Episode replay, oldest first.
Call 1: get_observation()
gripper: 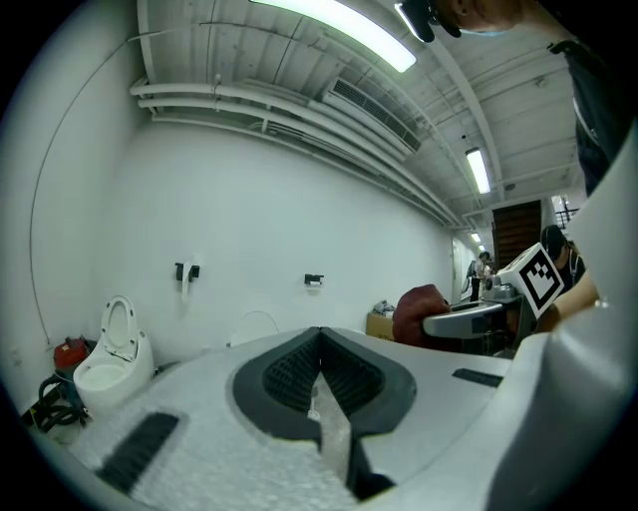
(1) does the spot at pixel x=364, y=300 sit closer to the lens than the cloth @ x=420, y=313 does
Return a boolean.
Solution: False
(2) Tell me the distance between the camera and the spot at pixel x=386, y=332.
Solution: 1.50m.
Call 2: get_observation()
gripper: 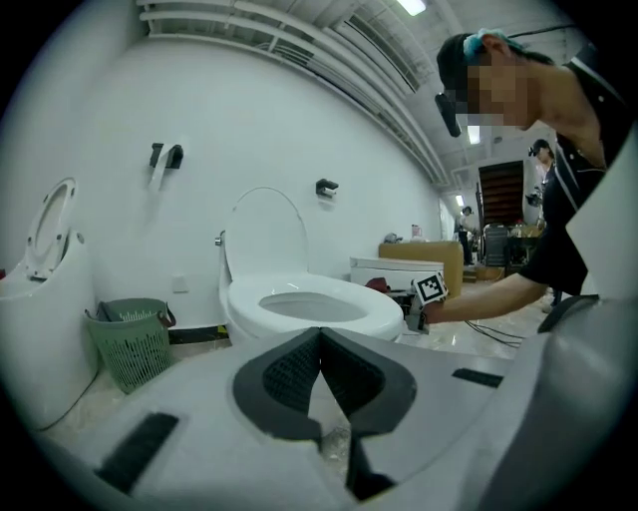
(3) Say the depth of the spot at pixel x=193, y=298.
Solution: 0.68m.
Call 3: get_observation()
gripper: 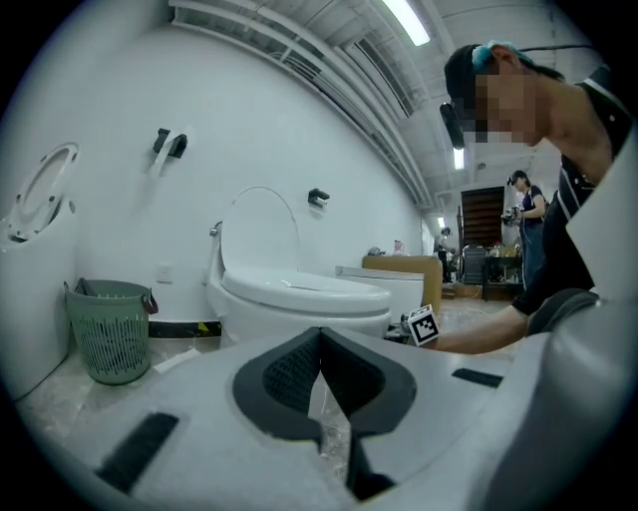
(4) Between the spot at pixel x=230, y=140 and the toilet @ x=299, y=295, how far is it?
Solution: 1.17m.
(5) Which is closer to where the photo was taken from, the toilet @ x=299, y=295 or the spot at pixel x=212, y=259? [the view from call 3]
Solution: The toilet @ x=299, y=295.
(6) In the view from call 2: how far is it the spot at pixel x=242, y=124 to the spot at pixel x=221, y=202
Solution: 0.62m.
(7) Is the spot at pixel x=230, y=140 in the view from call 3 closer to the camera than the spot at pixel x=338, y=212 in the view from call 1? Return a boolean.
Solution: True
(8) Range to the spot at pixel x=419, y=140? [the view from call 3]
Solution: 2.07m.
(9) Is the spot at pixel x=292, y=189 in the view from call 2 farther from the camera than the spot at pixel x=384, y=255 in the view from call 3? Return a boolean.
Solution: False
